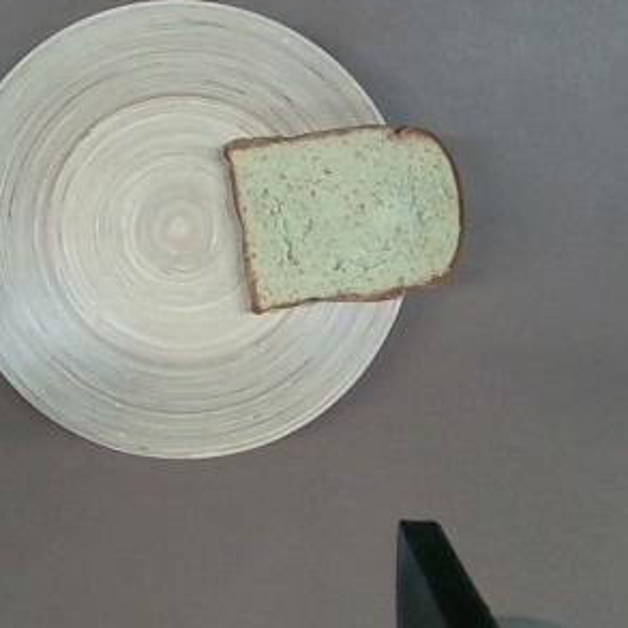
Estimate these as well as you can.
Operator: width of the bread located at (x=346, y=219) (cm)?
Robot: Roughly 14.0 cm
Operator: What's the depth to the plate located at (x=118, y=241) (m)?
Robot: Roughly 0.573 m
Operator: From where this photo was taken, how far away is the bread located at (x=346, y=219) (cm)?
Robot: Roughly 52.6 cm
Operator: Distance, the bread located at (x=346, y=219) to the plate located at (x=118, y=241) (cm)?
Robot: Roughly 15.6 cm
